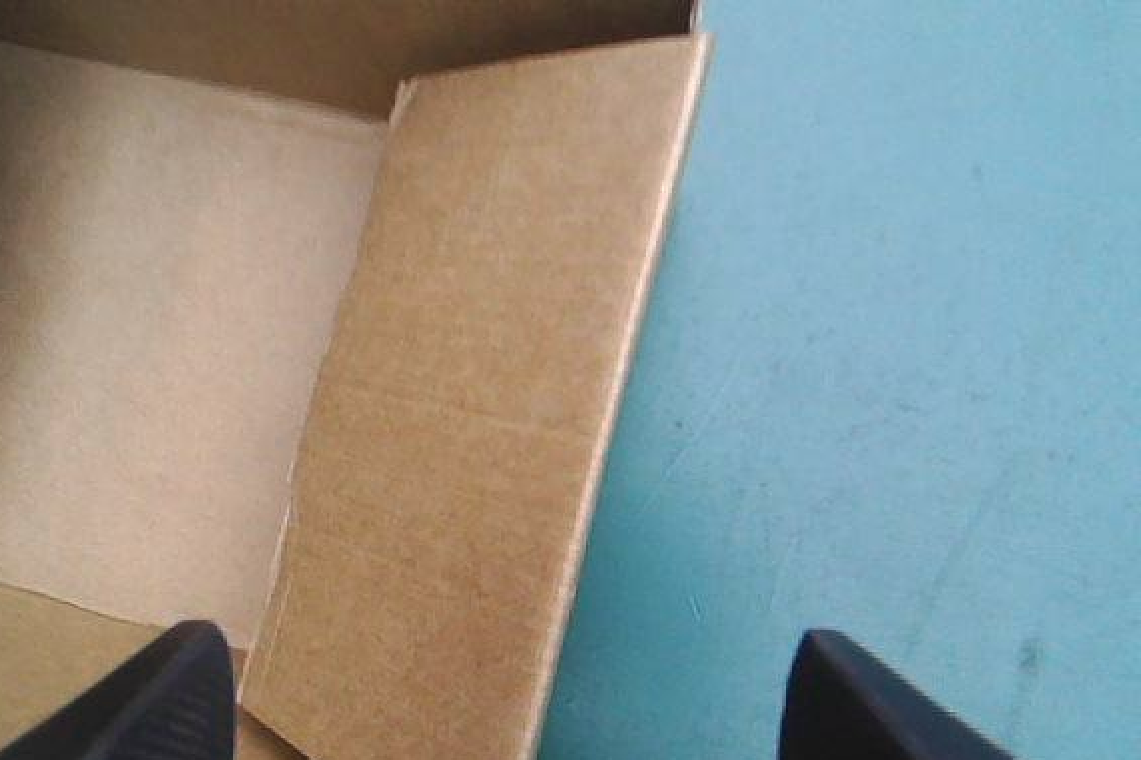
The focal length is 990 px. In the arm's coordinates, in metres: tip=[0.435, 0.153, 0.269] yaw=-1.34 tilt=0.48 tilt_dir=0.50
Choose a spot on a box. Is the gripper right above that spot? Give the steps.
Box: at (287, 279)
Spot straight below the gripper: (547, 644)
Error right in the image ≈ -0.097 m
Error up in the image ≈ 0.102 m
Image right, in the arm's axes = (cos(yaw), sin(yaw)) = (cos(-1.34), sin(-1.34)) = (0.229, -0.973)
Image up, in the arm's axes = (-sin(yaw), cos(yaw)) = (0.973, 0.229)
Move = error right * image right + error up * image up = -0.097 * (0.229, -0.973) + 0.102 * (0.973, 0.229) = (0.077, 0.118) m
Goal = tip + move = (0.435, 0.153) + (0.077, 0.118) = (0.512, 0.271) m
Distance to move = sqrt(0.077^2 + 0.118^2) = 0.141 m
Lined up (within 0.02 m)? 0.141 >= 0.02, so no
